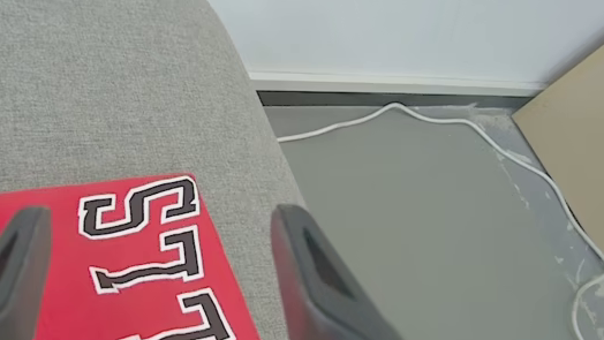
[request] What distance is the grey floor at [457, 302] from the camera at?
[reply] Roughly 85.5 centimetres.
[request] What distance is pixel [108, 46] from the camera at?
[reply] Roughly 32.8 centimetres.
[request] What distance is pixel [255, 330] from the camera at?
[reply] Roughly 25.7 centimetres.
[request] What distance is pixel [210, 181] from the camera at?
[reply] Roughly 31.4 centimetres.
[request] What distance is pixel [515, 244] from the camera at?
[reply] Roughly 97.1 centimetres.
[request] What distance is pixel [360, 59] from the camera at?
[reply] Roughly 82.3 centimetres.
